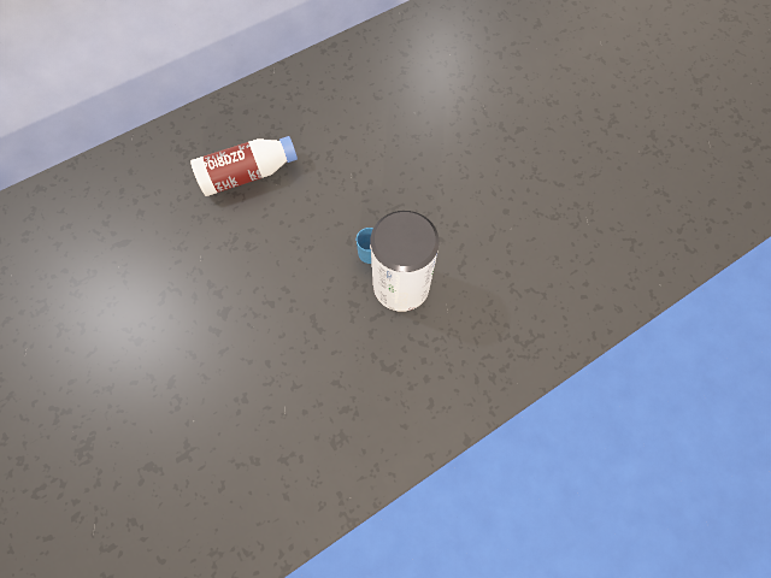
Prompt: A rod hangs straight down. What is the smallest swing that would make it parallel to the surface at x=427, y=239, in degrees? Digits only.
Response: 90

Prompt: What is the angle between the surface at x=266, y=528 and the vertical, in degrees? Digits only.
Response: 90

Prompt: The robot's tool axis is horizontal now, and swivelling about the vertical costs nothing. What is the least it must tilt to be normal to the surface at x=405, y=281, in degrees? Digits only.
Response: 0

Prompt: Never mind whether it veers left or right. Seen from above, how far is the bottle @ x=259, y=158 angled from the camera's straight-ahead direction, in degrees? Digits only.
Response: 68

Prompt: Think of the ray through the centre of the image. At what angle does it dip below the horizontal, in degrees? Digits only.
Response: 68

